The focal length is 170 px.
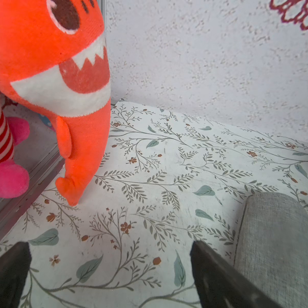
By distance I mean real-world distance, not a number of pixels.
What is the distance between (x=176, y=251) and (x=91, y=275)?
96 millimetres

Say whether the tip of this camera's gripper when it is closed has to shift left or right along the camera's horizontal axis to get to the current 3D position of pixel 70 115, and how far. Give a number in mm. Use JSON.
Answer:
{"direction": "left", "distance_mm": 55}

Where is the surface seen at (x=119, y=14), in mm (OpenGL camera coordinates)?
(-76, 285, -366)

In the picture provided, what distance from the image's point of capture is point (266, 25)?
0.35 m

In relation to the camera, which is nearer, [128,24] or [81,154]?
[81,154]

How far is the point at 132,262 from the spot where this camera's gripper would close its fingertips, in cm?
11.2

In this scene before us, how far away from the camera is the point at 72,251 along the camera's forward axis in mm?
179

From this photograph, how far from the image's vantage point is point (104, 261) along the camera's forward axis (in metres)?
0.18

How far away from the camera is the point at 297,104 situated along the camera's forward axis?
404 mm

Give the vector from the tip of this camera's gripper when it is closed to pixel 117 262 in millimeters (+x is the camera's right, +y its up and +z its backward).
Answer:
(-18, -61, -90)

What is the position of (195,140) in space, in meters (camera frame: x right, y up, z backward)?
(0.077, 0.026, -0.376)

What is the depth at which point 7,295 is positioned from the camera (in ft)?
0.19

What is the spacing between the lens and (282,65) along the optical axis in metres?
0.37

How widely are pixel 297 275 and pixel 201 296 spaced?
0.418 feet

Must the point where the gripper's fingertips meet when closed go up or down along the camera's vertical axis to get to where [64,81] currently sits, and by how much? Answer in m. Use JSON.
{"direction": "up", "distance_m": 0.102}

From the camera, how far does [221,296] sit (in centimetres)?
8.7

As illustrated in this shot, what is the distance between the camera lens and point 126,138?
0.34 m

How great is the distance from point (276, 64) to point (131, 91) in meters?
0.29

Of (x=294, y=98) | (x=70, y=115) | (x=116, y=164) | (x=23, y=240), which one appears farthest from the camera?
(x=294, y=98)

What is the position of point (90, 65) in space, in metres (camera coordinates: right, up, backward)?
(-0.053, 0.068, -0.133)

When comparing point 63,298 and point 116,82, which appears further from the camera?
point 116,82

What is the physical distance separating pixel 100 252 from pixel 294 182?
1.020 feet

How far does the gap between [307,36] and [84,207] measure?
17.28 inches

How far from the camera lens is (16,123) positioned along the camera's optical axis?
18.6 centimetres

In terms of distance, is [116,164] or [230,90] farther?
[230,90]

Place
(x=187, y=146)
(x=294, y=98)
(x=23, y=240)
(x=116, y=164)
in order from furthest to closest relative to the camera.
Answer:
1. (x=294, y=98)
2. (x=187, y=146)
3. (x=116, y=164)
4. (x=23, y=240)

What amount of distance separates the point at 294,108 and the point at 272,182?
178 millimetres
